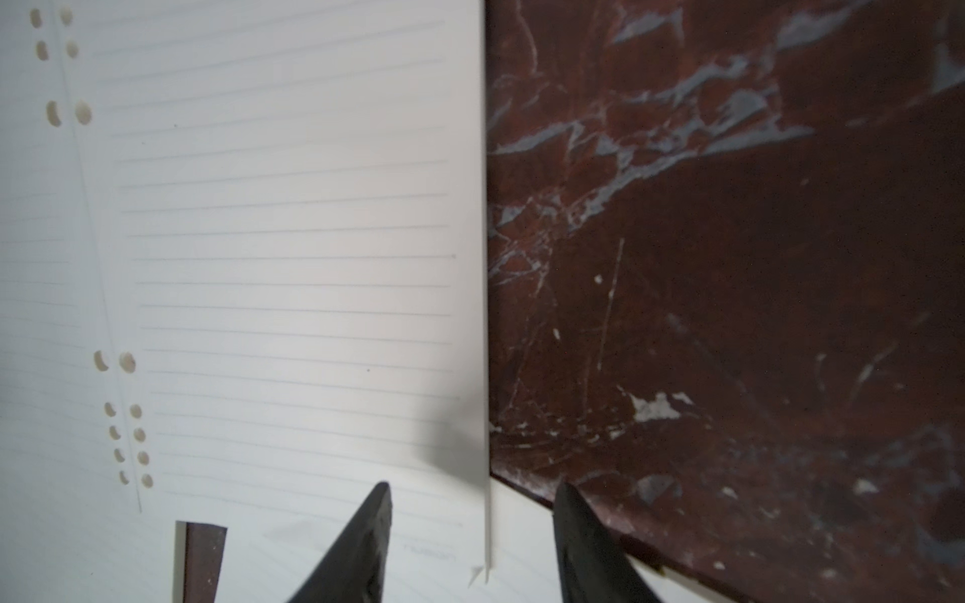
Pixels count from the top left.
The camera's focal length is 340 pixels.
From the wrist cam's viewpoint, getting the tool on the notebook @ <243, 227> means going up.
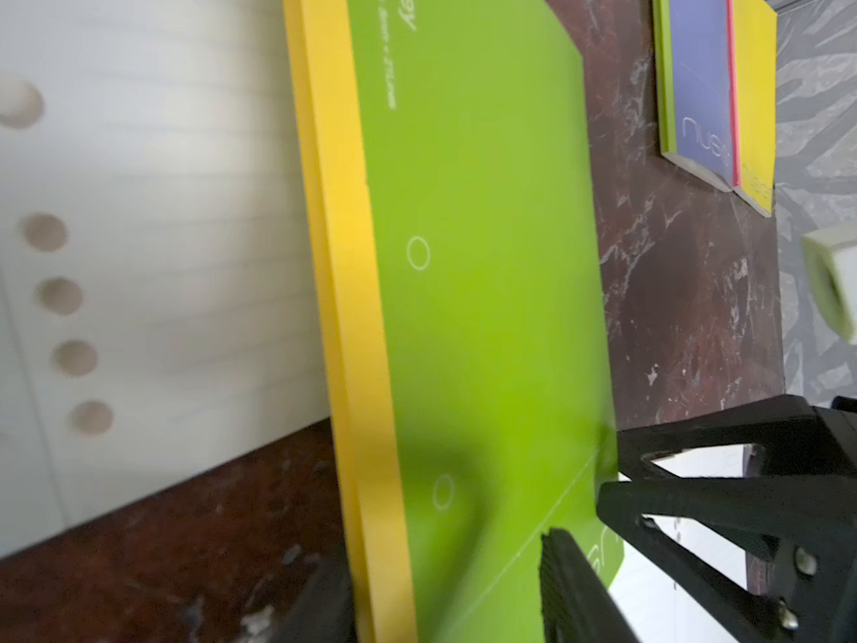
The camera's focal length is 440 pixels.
From the wrist cam's viewpoint, getting the tool on the notebook @ <679, 2> means going up.
